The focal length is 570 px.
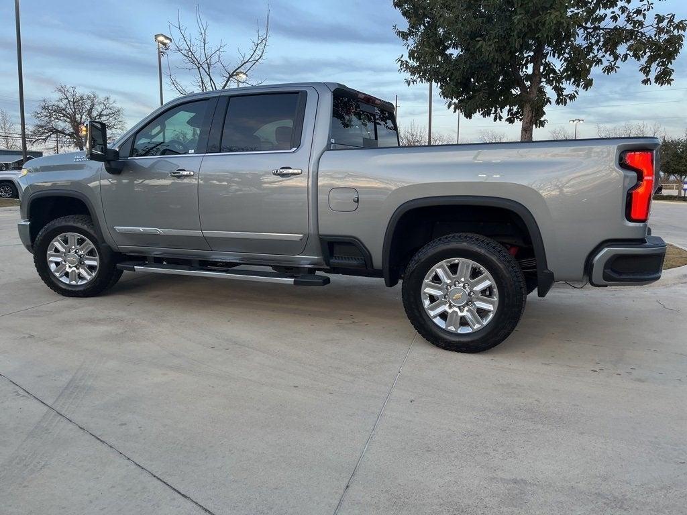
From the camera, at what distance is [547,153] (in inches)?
151

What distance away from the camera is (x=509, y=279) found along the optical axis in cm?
399

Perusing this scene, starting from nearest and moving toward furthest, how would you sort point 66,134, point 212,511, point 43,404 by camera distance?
1. point 212,511
2. point 43,404
3. point 66,134

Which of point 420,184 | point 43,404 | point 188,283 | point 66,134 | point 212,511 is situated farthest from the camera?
point 66,134

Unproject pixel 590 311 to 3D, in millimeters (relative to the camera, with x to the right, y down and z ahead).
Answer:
(2459, 539, 5648)

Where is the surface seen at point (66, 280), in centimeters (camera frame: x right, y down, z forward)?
(-288, 24, 590)

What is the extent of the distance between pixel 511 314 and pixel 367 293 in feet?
8.39

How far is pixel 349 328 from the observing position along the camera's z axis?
195 inches

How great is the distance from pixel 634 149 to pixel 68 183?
5086 millimetres

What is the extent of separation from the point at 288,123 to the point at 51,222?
289cm

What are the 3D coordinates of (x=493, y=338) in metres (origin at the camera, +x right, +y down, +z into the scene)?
(1.09, 0.59, 4.12)

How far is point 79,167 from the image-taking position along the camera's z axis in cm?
570

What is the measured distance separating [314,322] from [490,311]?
5.52ft

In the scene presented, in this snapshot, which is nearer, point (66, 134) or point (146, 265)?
point (146, 265)

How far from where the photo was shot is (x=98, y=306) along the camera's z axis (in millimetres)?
5613

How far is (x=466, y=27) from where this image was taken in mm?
7199

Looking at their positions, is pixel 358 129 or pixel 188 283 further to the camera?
pixel 188 283

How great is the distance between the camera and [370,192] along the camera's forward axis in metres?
4.39

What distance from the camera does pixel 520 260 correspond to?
4.55 metres

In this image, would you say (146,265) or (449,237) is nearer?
(449,237)

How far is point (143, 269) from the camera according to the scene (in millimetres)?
5402

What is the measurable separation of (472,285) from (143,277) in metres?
4.66

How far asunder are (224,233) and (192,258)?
0.54m
